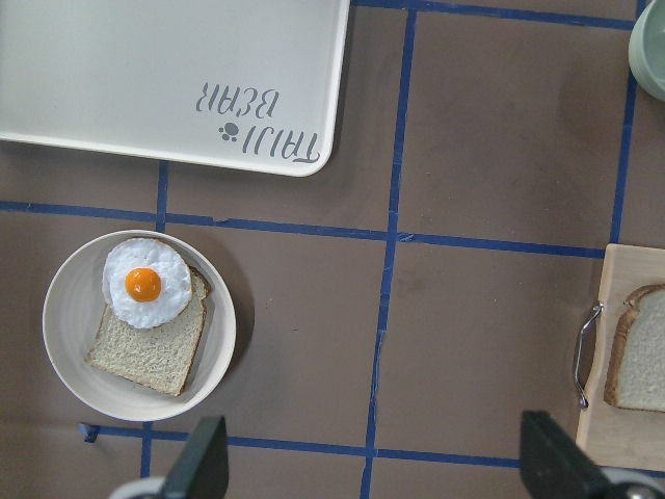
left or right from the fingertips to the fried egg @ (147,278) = left
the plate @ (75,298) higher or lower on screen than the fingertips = higher
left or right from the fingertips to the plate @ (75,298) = left
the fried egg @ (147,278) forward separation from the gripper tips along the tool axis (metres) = 0.320
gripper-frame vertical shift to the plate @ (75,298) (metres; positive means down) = 0.032
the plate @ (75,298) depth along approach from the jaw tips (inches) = 13.6
